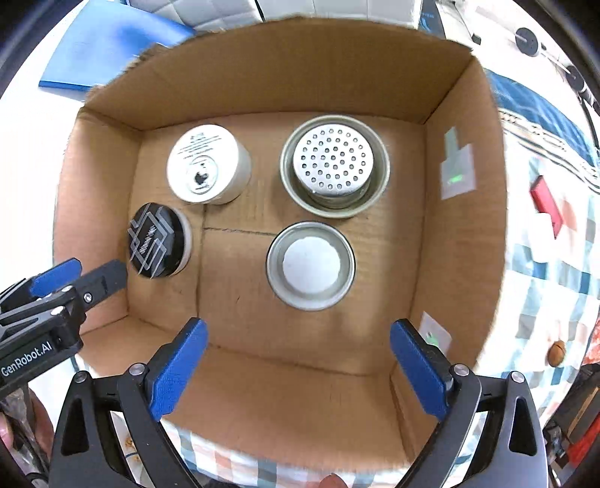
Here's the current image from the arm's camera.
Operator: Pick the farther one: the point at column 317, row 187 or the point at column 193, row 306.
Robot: The point at column 193, row 306, by depth.
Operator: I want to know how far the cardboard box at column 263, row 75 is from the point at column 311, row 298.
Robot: Just about 16.1 cm.
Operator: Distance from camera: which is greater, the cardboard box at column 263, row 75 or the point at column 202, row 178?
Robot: The point at column 202, row 178 is deeper.
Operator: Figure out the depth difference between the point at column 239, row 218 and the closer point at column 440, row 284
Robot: Depth difference is 6.9 cm.
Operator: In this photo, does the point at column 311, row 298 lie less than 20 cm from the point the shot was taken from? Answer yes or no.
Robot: yes
